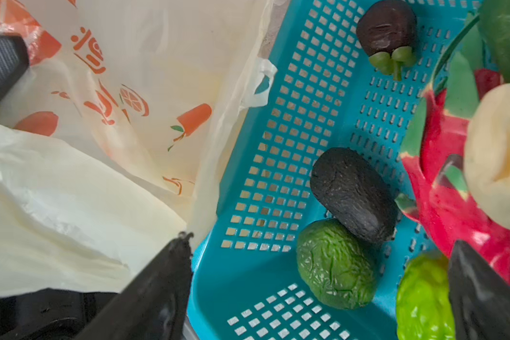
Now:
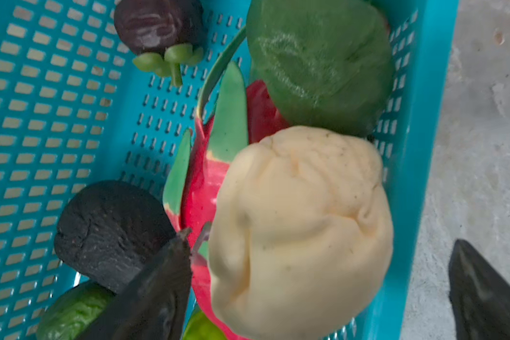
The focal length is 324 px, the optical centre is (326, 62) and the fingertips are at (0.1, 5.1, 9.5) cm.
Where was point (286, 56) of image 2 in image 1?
out of view
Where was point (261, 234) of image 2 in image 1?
out of view
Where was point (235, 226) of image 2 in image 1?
[497, 129]
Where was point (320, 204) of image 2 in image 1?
out of view
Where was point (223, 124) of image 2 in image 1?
[455, 92]
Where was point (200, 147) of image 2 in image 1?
[436, 107]
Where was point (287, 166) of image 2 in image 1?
out of view
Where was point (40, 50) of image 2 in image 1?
[313, 49]
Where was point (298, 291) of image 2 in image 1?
out of view
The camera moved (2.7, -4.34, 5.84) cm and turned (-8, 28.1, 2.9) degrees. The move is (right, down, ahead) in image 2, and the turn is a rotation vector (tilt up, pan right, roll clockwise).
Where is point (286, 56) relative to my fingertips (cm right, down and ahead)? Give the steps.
Same point in image 1: out of view, so can't triangulate
Depth: about 13.0 cm
Right of the camera = (x - centre x) * depth / focal length = (286 - 326) * 13.0 / 324 = -1.6 cm
Down from the camera = (y - centre y) * depth / focal length = (56 - 62) * 13.0 / 324 = -0.2 cm
Offset = (right, down, depth) - fingertips = (-1.6, -0.2, 13.0) - (0.1, 5.1, 9.5) = (-1.7, -5.3, 3.5) cm
Would closing now pinch that exact spot? no
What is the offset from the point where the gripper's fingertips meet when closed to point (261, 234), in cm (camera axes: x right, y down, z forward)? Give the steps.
Same point in image 1: out of view, so can't triangulate
Depth: about 9.7 cm
Right of the camera: about -1.9 cm
Down from the camera: about 4.8 cm
Offset = (right, down, depth) - fingertips = (-1.9, 4.8, 9.7) - (0.1, 5.1, 9.5) = (-2.0, -0.3, 0.2) cm
Would closing now pinch that exact spot? yes
